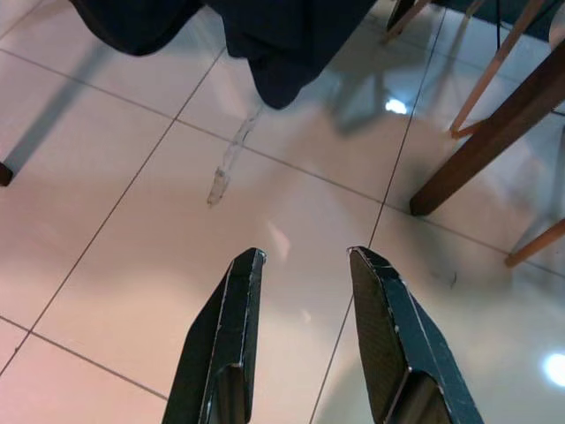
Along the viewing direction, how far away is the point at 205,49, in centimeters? 96.9 centimeters.
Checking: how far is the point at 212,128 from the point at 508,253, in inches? 29.3 inches.
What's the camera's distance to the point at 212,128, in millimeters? 876 millimeters.
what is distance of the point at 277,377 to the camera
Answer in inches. 26.3 inches.
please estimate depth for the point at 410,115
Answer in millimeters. 928 millimeters.
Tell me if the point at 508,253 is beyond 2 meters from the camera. No.
